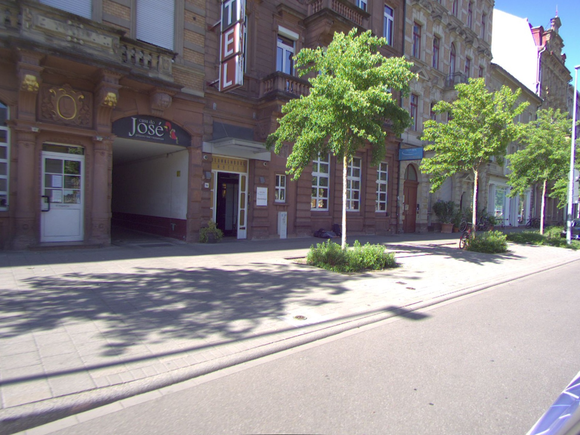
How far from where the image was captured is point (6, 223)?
8.64 meters

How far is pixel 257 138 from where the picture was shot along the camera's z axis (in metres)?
13.3

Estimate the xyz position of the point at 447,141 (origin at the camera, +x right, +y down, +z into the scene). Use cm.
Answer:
(728, -339, 1668)

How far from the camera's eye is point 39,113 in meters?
8.90

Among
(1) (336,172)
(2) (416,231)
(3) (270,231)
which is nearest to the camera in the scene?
(3) (270,231)

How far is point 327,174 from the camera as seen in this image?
1636cm

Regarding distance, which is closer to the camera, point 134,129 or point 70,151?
point 134,129

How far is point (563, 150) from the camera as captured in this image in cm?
1978

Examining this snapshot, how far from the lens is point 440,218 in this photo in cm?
2284

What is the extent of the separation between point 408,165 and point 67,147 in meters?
16.2

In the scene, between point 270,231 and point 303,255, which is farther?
point 270,231

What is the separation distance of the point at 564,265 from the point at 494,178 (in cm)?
1905

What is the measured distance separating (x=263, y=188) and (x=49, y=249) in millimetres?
7063

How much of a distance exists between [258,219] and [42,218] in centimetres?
672

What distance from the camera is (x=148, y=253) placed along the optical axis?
8.87 metres

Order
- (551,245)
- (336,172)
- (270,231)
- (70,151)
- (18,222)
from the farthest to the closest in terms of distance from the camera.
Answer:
(551,245)
(336,172)
(270,231)
(70,151)
(18,222)

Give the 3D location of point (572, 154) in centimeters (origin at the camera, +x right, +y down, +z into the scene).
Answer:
(1531, -329, 1961)

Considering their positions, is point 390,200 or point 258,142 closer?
point 258,142

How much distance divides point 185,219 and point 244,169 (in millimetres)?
2872

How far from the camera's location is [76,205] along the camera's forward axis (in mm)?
9772

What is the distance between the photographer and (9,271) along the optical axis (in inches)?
251

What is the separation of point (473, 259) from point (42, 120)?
1263 centimetres

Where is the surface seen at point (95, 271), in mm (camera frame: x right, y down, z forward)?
(-3674, 983, 6751)
